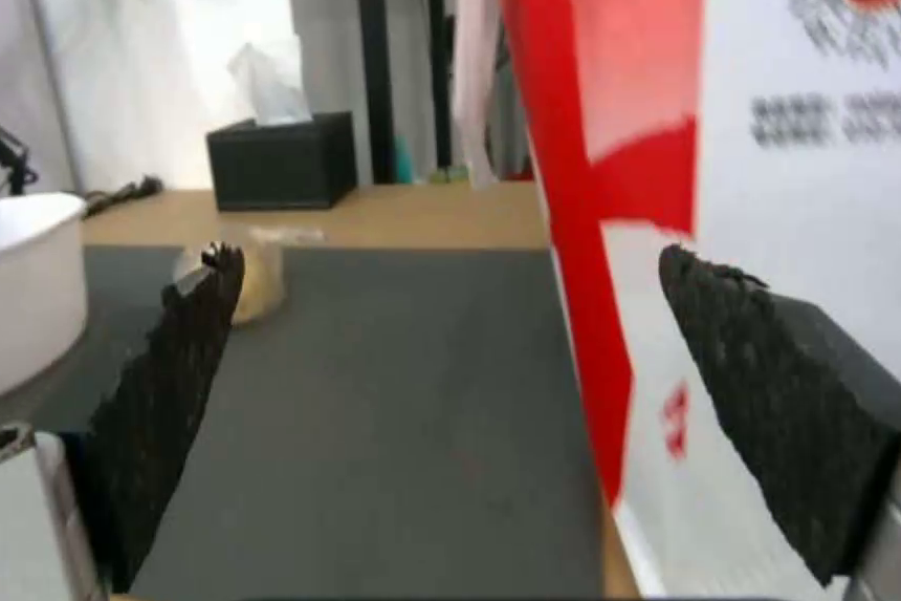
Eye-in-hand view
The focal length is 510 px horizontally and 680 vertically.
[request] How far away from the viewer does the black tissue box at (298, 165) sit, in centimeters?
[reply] About 77.1 cm
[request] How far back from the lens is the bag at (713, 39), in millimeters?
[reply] About 180 mm
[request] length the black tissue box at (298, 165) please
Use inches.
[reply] About 9.0 in
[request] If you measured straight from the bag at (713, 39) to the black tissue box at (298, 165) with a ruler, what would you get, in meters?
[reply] About 0.658 m
